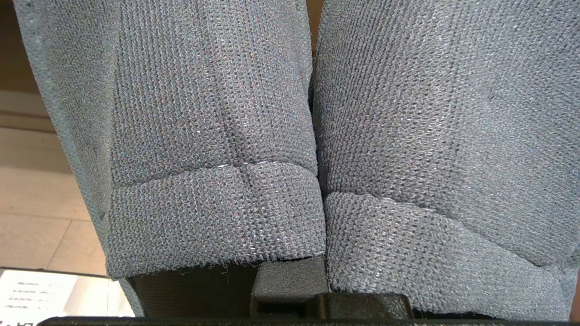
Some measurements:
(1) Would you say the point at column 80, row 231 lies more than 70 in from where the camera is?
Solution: nope
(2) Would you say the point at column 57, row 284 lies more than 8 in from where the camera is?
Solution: yep
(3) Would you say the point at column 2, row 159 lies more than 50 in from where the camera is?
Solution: nope
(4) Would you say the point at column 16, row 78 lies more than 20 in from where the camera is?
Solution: yep
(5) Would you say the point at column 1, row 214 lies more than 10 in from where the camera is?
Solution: yep
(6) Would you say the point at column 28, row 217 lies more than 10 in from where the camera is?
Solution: yep
